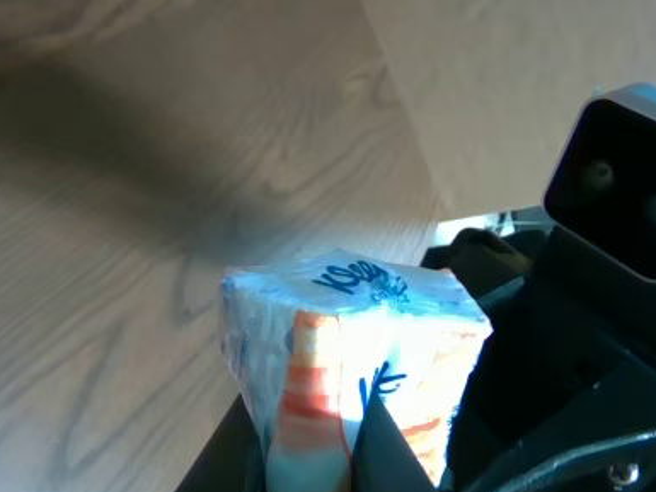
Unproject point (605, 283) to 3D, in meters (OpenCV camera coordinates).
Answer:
(0.085, 0.011, 0.175)

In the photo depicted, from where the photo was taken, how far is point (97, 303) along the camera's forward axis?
0.378 m

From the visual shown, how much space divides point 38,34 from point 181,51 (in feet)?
0.452

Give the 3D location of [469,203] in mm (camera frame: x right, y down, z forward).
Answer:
(231, -71, 923)

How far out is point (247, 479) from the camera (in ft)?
0.219

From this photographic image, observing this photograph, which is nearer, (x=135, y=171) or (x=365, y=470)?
(x=365, y=470)

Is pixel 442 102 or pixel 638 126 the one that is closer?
pixel 638 126

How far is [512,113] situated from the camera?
0.825 metres

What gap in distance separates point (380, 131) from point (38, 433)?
1.966 ft

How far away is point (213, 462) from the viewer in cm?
6.8

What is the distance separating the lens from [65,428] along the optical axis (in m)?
0.345

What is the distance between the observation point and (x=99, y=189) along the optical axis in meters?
0.392

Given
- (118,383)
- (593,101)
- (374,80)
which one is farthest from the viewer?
(374,80)

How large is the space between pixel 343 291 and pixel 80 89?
37.8cm

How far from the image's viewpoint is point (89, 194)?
0.384m

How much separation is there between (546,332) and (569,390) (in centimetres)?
1.7

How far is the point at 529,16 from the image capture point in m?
0.751

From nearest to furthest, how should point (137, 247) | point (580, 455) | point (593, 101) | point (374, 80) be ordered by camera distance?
point (580, 455) < point (593, 101) < point (137, 247) < point (374, 80)

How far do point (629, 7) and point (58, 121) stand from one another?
0.698 m

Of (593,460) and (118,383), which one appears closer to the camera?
(593,460)

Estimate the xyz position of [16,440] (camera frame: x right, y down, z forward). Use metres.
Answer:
(-0.184, 0.115, 0.319)

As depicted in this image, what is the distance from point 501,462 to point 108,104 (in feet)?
1.262

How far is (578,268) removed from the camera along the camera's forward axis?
0.179 metres
